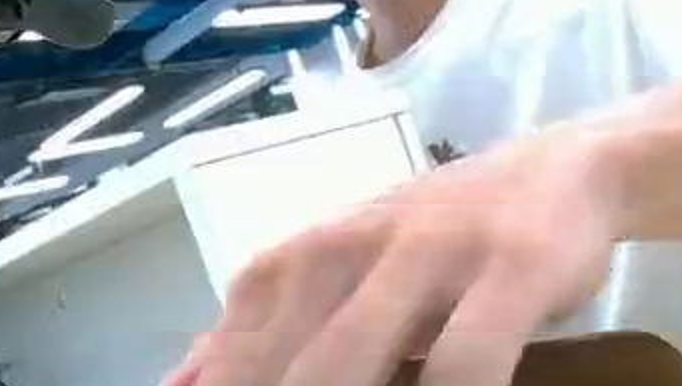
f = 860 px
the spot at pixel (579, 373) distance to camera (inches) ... 8.1
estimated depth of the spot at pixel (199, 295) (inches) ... 27.6
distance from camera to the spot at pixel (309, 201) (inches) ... 19.3
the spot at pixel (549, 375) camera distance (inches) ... 8.2
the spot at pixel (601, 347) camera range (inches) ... 7.9
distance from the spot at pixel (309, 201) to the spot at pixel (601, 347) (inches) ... 11.8
